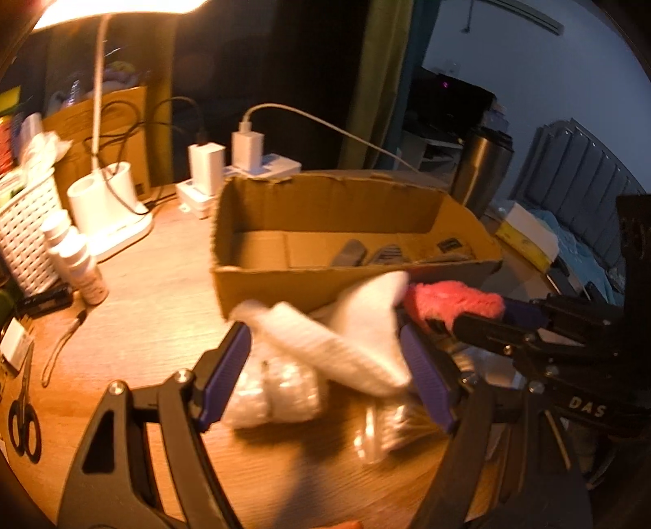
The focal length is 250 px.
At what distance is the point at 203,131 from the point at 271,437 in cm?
30.9

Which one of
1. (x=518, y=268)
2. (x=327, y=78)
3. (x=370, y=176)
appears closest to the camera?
(x=518, y=268)

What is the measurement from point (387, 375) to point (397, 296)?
4.8 cm

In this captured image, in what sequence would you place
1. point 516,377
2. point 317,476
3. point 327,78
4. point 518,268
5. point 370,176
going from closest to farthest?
point 317,476 → point 516,377 → point 518,268 → point 370,176 → point 327,78

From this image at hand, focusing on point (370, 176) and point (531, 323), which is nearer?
point (531, 323)

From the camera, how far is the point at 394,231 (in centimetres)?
30.6

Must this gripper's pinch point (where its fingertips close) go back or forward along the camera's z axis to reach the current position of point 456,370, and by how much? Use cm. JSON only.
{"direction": "back", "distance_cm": 5.4}

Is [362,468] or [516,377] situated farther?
[516,377]

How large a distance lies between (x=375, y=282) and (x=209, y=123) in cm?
75.0

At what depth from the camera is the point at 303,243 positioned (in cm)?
26.5

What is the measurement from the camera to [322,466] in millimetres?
117

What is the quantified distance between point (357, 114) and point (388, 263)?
2.485 feet

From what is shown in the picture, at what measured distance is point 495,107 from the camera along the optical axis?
361 mm

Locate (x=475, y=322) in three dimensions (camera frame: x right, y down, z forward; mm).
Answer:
(86, 34, 120)

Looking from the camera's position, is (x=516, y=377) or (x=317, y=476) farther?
(x=516, y=377)

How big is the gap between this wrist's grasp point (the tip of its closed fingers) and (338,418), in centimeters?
7.2

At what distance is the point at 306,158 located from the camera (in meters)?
0.970

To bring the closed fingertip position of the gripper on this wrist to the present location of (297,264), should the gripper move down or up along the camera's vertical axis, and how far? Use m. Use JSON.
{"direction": "up", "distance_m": 0.033}

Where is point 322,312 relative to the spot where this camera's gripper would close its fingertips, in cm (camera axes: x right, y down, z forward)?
(0.0, 0.2, 5.5)

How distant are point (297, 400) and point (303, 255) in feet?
0.508

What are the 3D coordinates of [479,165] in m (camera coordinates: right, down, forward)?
(0.244, -0.154, 0.315)

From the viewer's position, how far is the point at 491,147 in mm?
285

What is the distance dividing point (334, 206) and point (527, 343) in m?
0.225

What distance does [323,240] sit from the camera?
0.275 m

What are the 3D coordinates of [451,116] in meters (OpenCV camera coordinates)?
(0.881, -1.015, 1.337)

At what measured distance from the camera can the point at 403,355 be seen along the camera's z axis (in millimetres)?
110

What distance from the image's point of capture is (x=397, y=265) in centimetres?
16.0
